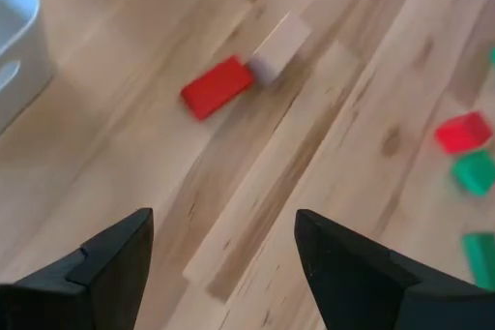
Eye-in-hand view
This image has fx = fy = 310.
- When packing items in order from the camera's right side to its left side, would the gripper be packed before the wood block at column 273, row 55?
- no
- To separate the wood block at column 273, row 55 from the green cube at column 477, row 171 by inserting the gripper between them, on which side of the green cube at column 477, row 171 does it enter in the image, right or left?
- left
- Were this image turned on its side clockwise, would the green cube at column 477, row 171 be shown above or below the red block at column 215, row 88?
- below
